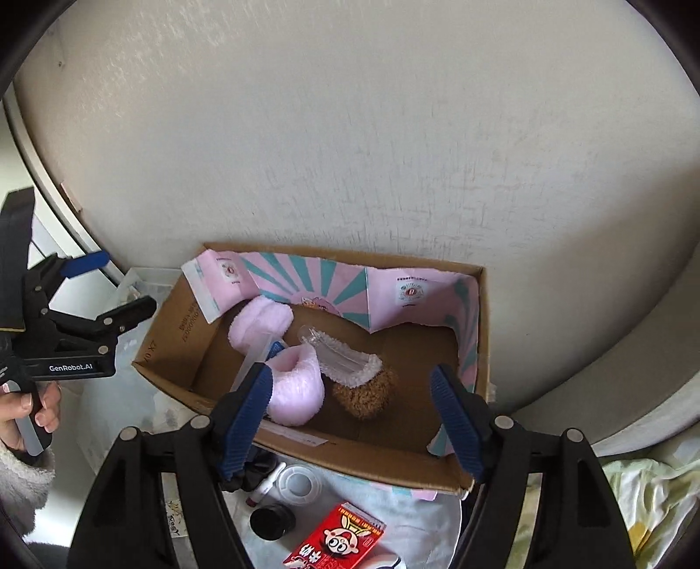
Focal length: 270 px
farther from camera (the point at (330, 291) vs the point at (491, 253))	the point at (330, 291)
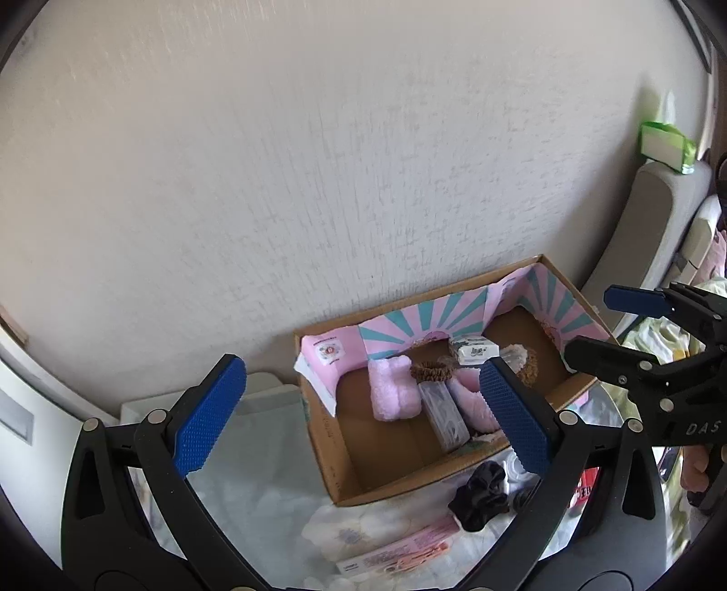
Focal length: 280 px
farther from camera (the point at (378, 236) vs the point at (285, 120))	the point at (378, 236)
